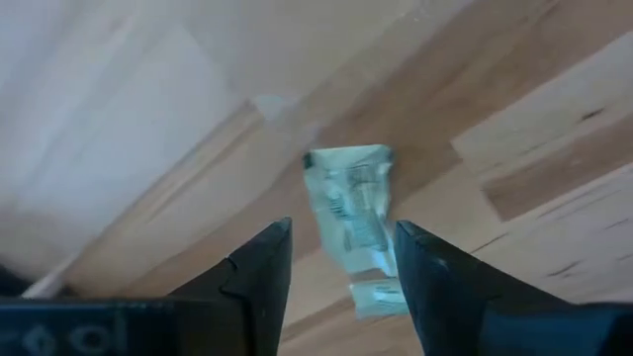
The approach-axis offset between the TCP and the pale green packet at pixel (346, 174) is 0.02 m.
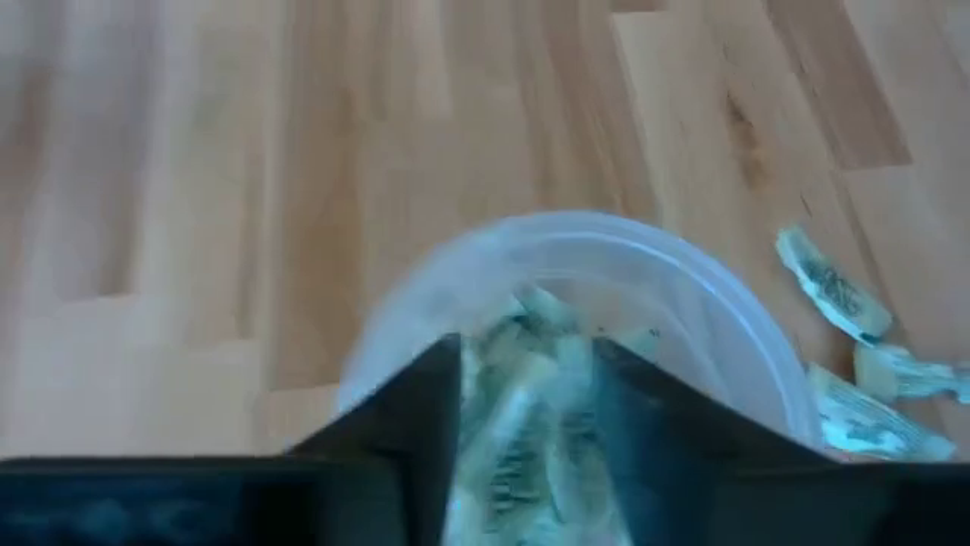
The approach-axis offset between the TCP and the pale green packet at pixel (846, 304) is 0.09 m.
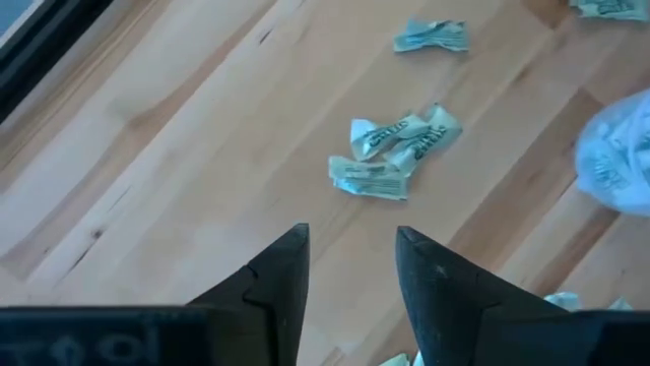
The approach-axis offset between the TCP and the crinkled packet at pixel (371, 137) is 0.15 m.
